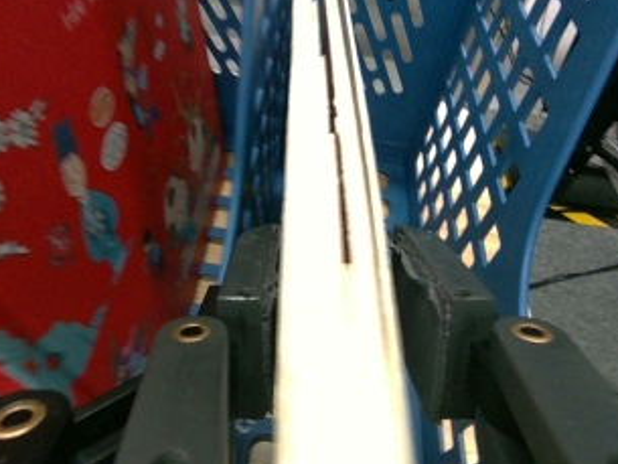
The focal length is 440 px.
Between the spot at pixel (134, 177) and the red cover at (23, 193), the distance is 5.2 cm.
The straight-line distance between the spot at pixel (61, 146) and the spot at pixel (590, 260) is 121.3 cm.
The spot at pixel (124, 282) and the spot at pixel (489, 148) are 13.2 cm apart.
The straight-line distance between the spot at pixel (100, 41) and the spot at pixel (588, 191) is 135.0 cm.
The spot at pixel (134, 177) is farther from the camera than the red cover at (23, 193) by 5.2 cm.
